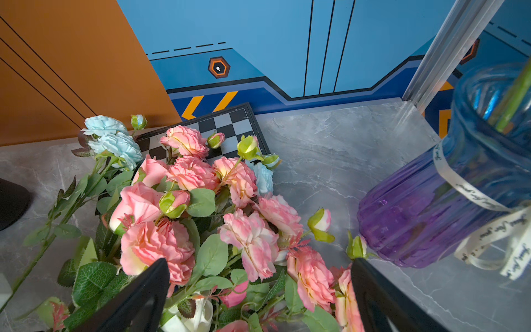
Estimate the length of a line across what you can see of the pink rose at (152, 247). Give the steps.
Real size ≈ 7.3 cm
Opposite edges: (125, 233), (192, 269)
Size in the image = √((192 - 125)² + (269 - 233)²) = 76 px
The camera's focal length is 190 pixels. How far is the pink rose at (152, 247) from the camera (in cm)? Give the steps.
Distance = focal length × real size / size in the image = 190 × 7.3 / 76 = 18.2 cm
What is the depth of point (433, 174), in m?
0.17
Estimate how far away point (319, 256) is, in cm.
22.7
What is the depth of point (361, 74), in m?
0.43
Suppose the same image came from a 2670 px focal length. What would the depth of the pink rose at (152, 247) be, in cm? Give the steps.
Distance = focal length × real size / size in the image = 2670 × 7.3 / 76 = 256.5 cm
